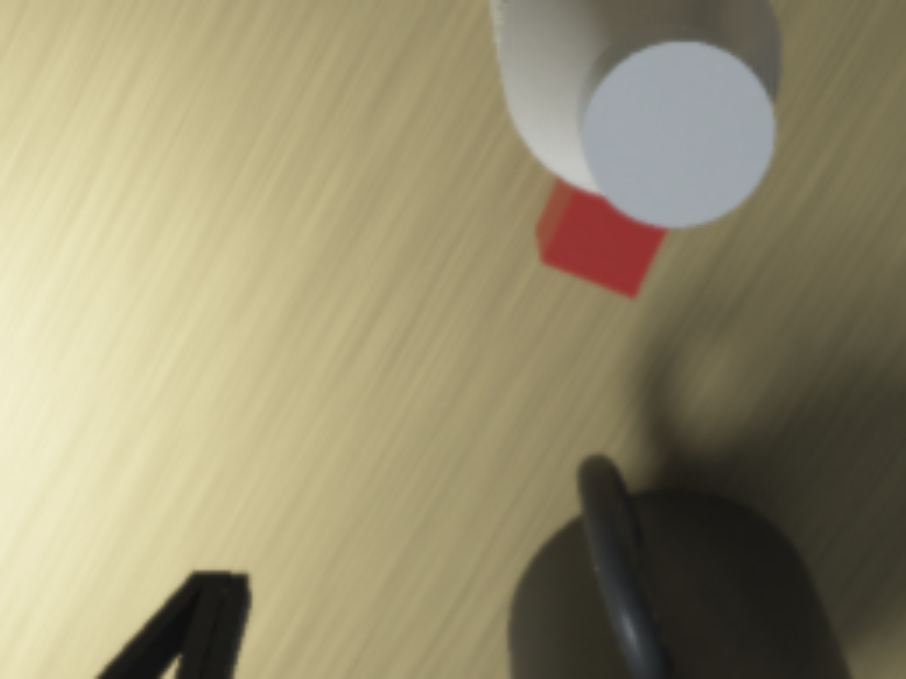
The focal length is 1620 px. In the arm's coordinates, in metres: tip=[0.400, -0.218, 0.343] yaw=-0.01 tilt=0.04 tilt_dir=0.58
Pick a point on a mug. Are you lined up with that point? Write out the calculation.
Mug: pixel (701, 670)
Where the gripper would land: (501, 53)
Offset right in the image ≈ 0.042 m
Offset up in the image ≈ -0.122 m
Image right, in the arm's axes = (cos(yaw), sin(yaw)) = (cos(-0.01), sin(-0.01)) = (1.000, -0.010)
Image up, in the arm's axes = (-sin(yaw), cos(yaw)) = (0.010, 1.000)
Move = offset right · image right + offset up · image up = 0.042 · (1.000, -0.010) + (-0.122) · (0.010, 1.000) = (0.041, -0.122) m
Target = tip + move = (0.400, -0.218) + (0.041, -0.122) = (0.441, -0.340) m
Distance to move = √(0.041² + (-0.122)²) = 0.129 m
Lined up (within 0.02 m)? 0.129 ≥ 0.02, so no
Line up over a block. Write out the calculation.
Block: pixel (596, 239)
Where the gripper would land: (501, 53)
Offset right in the image ≈ 0.022 m
Offset up in the image ≈ -0.041 m
Image right, in the arm's axes = (cos(yaw), sin(yaw)) = (cos(-0.01), sin(-0.01)) = (1.000, -0.010)
Image up, in the arm's axes = (-sin(yaw), cos(yaw)) = (0.010, 1.000)
Move = offset right · image right + offset up · image up = 0.022 · (1.000, -0.010) + (-0.041) · (0.010, 1.000) = (0.022, -0.041) m
Target = tip + move = (0.400, -0.218) + (0.022, -0.041) = (0.422, -0.259) m
Distance to move = √(0.022² + (-0.041)²) = 0.047 m
Lined up before moving (within 0.02 m)? 0.047 ≥ 0.02, so no
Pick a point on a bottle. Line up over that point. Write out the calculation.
Bottle: pixel (634, 43)
Where the gripper would land: (501, 53)
Offset right in the image ≈ 0.016 m
Offset up in the image ≈ 0.035 m
Image right, in the arm's axes = (cos(yaw), sin(yaw)) = (cos(-0.01), sin(-0.01)) = (1.000, -0.010)
Image up, in the arm's axes = (-sin(yaw), cos(yaw)) = (0.010, 1.000)
Move = offset right · image right + offset up · image up = 0.016 · (1.000, -0.010) + 0.035 · (0.010, 1.000) = (0.016, 0.035) m
Target = tip + move = (0.400, -0.218) + (0.016, 0.035) = (0.416, -0.183) m
Distance to move = √(0.016² + 0.035²) = 0.038 m
Lined up before moving (within 0.02 m)? 0.038 ≥ 0.02, so no
